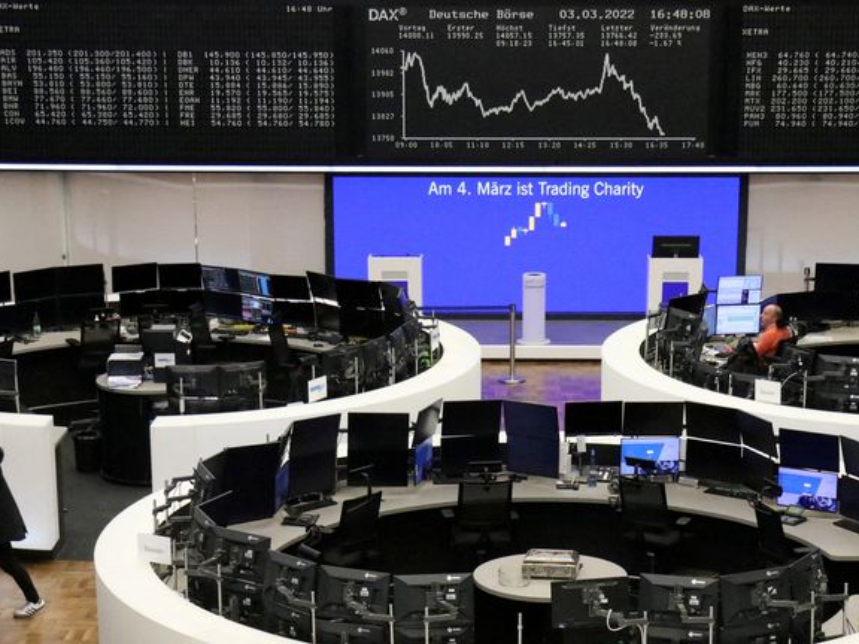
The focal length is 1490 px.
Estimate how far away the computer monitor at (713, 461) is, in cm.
957.8
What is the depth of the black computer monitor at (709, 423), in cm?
953.9
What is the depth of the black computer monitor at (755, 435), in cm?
932.0
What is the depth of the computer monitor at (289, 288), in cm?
1373.4
